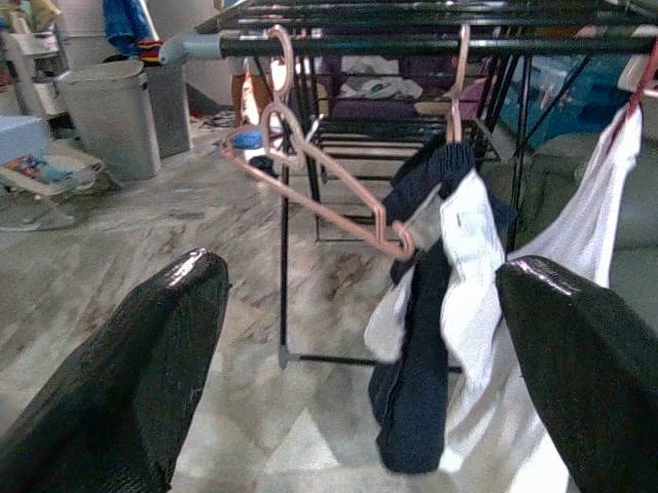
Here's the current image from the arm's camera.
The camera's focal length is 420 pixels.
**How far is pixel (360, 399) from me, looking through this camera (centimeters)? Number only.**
99

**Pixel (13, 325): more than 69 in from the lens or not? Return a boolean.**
false

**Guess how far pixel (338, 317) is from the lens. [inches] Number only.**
49

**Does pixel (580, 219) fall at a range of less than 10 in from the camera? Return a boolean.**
false

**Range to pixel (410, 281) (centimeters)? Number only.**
43

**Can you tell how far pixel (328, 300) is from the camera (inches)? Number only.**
52

